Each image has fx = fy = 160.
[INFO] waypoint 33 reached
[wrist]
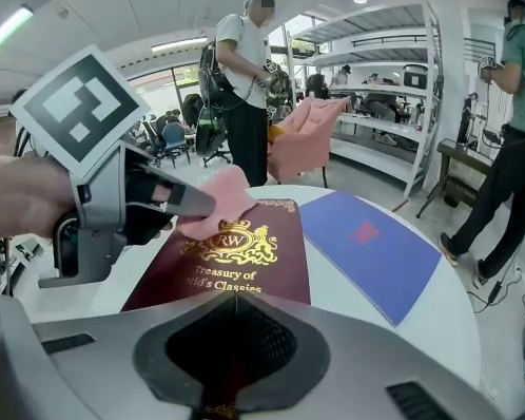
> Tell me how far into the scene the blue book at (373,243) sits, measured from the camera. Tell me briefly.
Looks like 19.9 cm.
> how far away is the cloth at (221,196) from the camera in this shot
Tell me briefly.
Depth: 19.9 cm.
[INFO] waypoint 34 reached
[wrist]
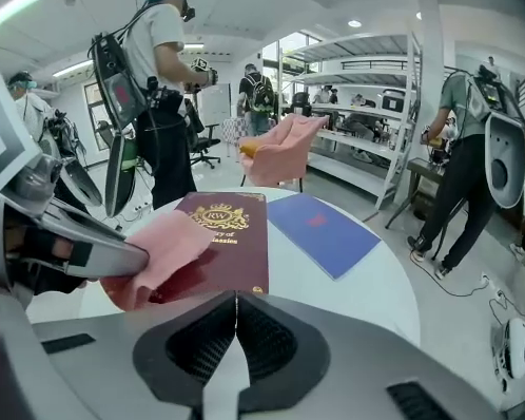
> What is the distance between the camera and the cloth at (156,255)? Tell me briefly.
13.3 cm.
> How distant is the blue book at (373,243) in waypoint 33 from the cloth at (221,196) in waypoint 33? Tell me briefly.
Somewhere around 21.2 cm.
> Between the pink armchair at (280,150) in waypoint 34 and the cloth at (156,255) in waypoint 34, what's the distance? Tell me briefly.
Estimated: 124.3 cm.
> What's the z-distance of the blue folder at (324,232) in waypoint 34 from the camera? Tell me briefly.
It's about 28.2 cm away.
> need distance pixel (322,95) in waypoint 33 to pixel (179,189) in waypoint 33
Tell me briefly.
roughly 217.4 cm
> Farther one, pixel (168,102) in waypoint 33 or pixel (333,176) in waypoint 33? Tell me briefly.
It's pixel (168,102) in waypoint 33.
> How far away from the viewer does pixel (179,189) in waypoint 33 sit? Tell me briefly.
Roughly 12.5 cm.
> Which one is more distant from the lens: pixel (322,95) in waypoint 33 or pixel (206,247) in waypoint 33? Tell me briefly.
Pixel (322,95) in waypoint 33 lies farther out.
